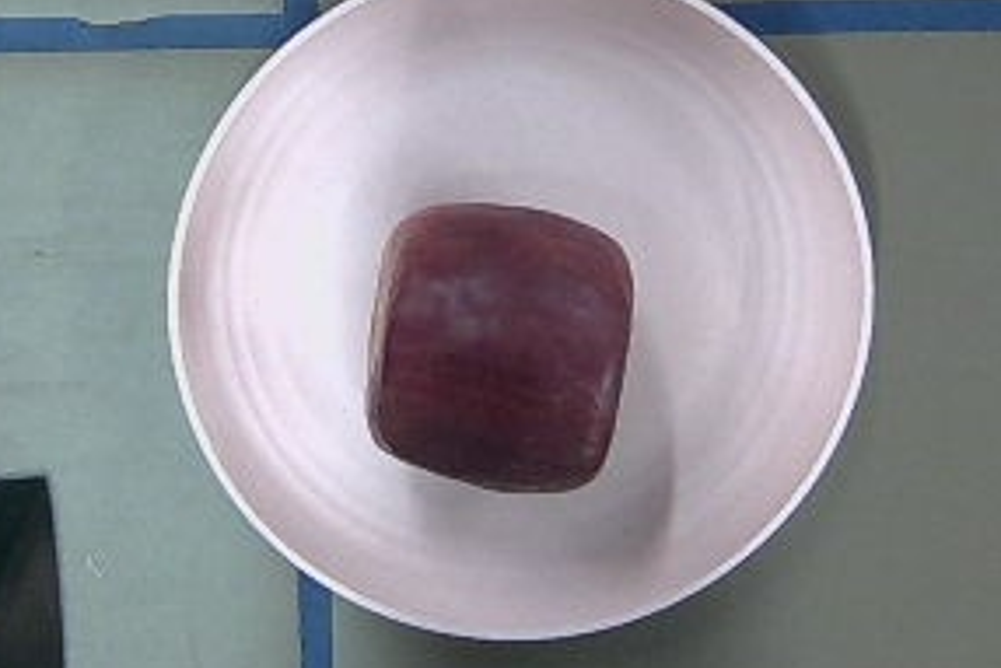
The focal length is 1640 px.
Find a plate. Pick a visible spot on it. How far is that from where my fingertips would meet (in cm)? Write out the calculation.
Where the fingertips would meet: at (545, 519), depth ≈ 15.9 cm
Plate: at (589, 92), depth ≈ 46.5 cm
Forward = object depth - fingertip depth = 46.5 - 15.9 = 30.6 cm
Right of the fingertips ≈ 3.5 cm
Down from the fingertips ≈ -4.7 cm
Distance = sqrt(forward^2 + right^2 + down^2) = sqrt(30.6^2 + 3.5^2 + (-4.7)^2) = 31.2 cm
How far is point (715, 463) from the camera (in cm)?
47.7
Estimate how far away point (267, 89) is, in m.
0.441
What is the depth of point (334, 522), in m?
0.472
